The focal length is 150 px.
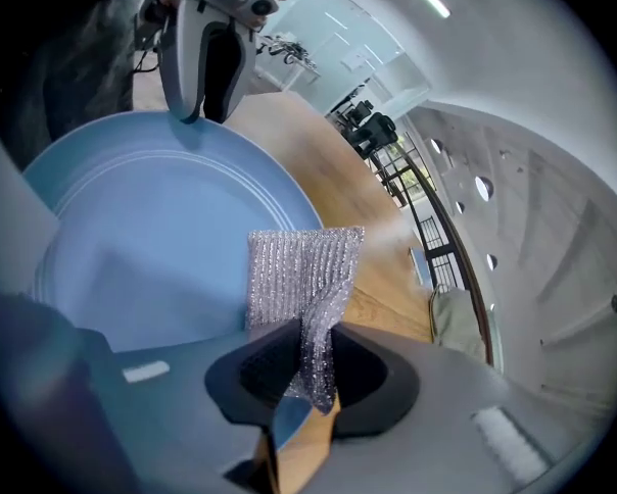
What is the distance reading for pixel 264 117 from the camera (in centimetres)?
21.0

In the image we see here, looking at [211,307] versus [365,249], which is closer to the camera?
[211,307]

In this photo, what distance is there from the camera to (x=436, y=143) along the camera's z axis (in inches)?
132.18

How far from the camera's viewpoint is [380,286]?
257 mm

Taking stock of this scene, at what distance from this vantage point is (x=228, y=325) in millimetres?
91

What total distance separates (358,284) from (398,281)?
185 millimetres

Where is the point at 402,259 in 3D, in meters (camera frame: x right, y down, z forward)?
(0.275, 0.038, 0.407)

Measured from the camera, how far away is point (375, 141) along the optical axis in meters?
1.79

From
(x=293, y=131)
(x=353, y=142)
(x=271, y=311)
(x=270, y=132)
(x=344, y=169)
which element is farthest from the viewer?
(x=353, y=142)

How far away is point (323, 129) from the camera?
0.38m

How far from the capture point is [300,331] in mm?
101

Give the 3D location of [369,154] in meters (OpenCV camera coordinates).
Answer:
(0.902, -1.381, 2.002)

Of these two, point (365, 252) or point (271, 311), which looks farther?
point (365, 252)

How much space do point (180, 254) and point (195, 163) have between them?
0.08 meters

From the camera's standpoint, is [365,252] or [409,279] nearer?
[365,252]

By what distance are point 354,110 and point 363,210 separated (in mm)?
4553

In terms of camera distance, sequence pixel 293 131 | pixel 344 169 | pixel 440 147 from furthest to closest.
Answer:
pixel 440 147, pixel 344 169, pixel 293 131

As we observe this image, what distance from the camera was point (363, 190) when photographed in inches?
14.94

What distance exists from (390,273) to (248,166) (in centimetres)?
32.3

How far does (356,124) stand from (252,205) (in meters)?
4.63

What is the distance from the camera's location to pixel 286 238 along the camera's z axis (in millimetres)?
124

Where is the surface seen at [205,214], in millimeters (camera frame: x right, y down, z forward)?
(-79, -25, 106)

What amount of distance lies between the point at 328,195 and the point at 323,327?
20.5cm
